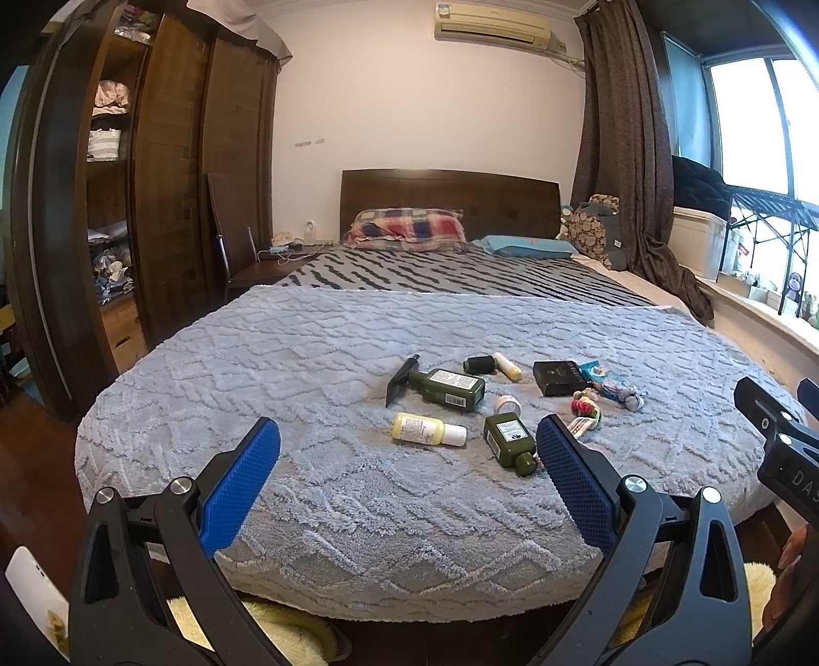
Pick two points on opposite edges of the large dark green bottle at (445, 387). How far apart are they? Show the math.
Physical size ≈ 4.6 cm
Opposite edges: (441, 405), (449, 371)
Apparent size = √((449 - 441)² + (405 - 371)²) = 35 px
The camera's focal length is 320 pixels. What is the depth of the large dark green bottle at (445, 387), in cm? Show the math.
Depth = focal length × physical size / apparent size = 320 × 4.6 / 35 = 42.1 cm
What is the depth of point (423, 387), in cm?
40.9
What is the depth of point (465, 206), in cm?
185.6
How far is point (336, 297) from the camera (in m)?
0.793
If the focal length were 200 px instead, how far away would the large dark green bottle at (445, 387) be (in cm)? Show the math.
Depth = focal length × physical size / apparent size = 200 × 4.6 / 35 = 26.3 cm
